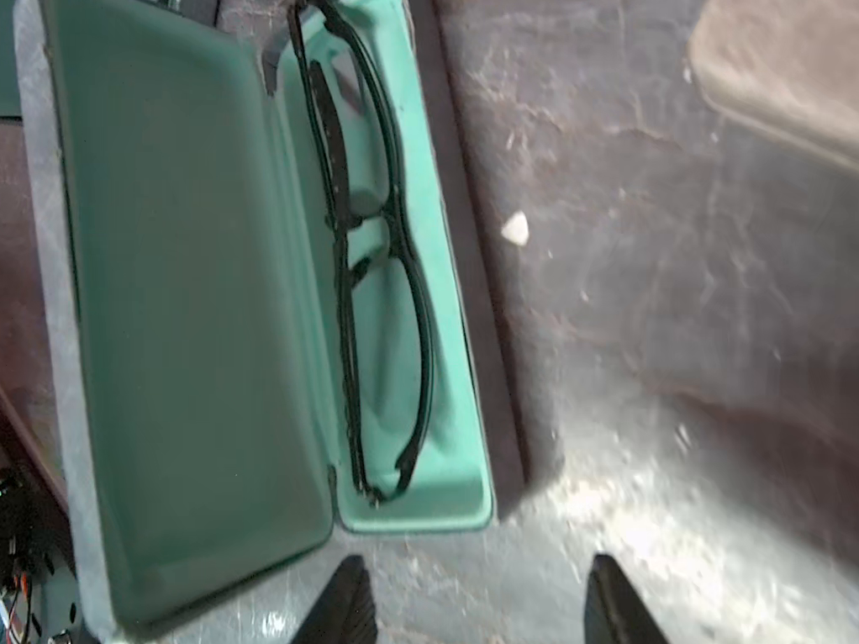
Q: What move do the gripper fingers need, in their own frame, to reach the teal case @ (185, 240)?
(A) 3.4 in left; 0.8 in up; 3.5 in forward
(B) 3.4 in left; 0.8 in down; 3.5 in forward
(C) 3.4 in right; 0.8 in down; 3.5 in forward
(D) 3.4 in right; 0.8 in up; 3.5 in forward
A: A
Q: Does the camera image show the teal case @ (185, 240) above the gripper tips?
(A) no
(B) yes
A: B
